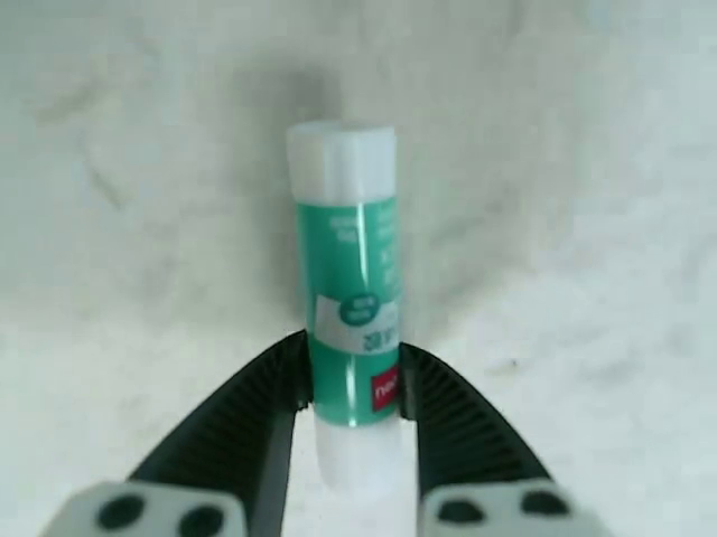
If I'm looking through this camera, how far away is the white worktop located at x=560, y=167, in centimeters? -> 11.7
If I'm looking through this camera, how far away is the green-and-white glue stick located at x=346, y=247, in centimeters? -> 10.3
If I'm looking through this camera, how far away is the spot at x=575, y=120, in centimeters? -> 11.3
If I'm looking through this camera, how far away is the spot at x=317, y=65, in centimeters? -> 10.5
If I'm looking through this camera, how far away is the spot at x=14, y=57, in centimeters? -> 9.8
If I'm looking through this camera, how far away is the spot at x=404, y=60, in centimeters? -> 10.5
